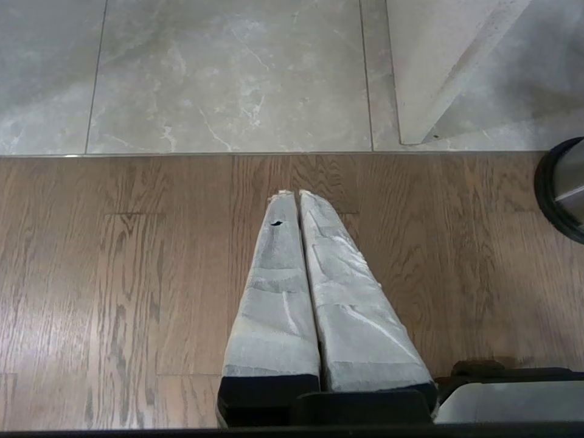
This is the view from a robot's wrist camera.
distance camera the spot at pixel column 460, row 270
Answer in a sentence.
From the viewpoint of this photo, the spot at pixel column 460, row 270 is 79.9 cm away.
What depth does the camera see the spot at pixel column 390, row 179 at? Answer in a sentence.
The camera sees the spot at pixel column 390, row 179 at a depth of 84.5 cm.
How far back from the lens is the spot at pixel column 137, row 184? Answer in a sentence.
Along the camera's viewing axis, the spot at pixel column 137, row 184 is 80.8 cm out.
